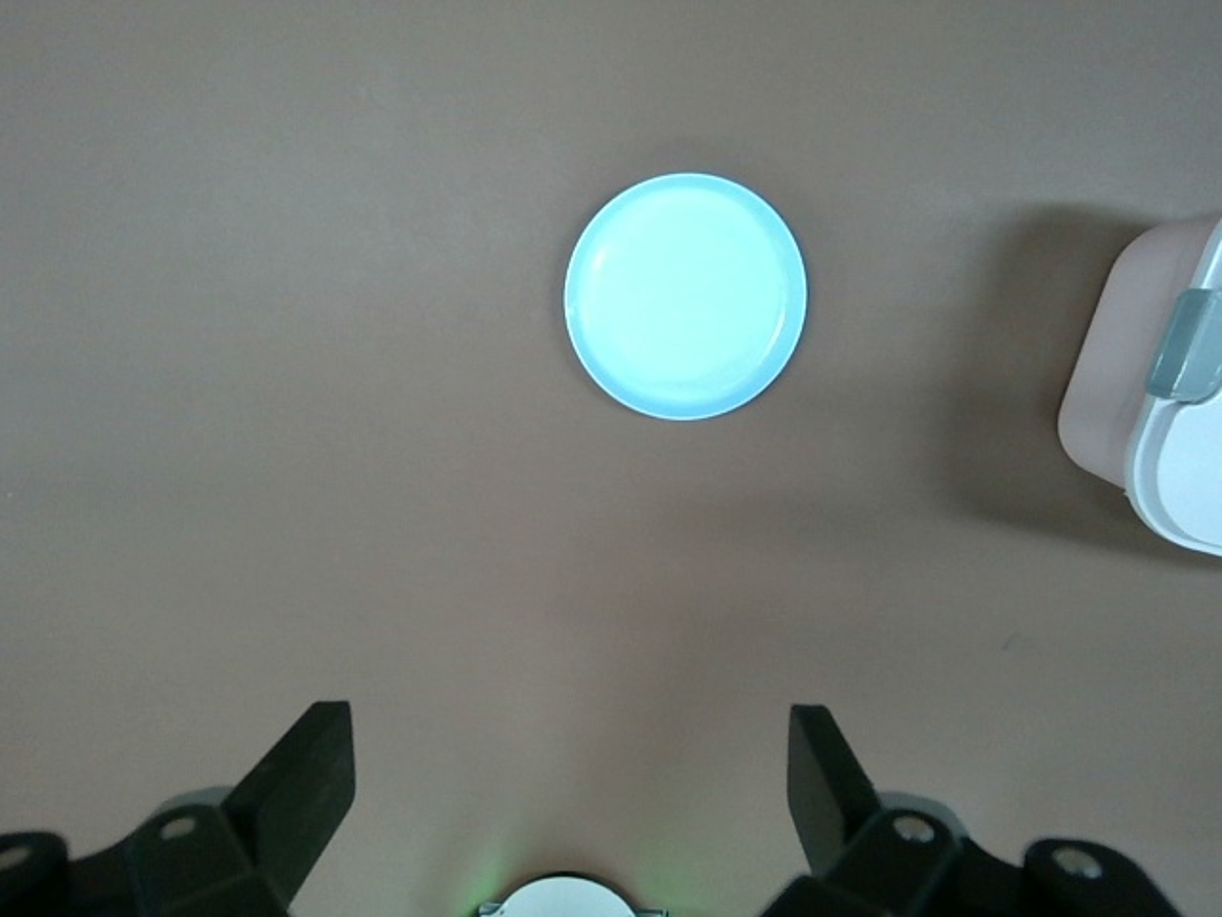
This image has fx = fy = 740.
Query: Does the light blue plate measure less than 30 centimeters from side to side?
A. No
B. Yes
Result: B.
